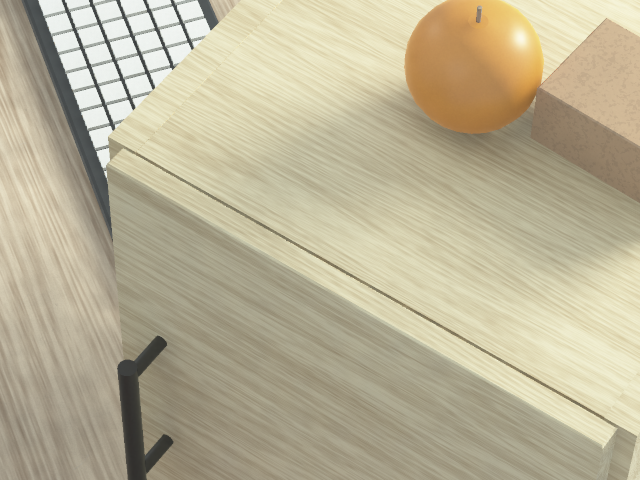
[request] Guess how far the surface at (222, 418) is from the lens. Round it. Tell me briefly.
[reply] Looks like 1.3 meters.
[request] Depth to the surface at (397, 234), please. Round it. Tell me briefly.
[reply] Depth: 1.2 meters.
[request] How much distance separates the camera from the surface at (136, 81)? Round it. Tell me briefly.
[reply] Maybe 1.7 meters.
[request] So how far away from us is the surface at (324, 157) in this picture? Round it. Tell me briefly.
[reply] The surface at (324, 157) sits about 1.2 meters away.
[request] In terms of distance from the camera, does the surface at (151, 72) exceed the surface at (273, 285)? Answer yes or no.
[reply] Yes.
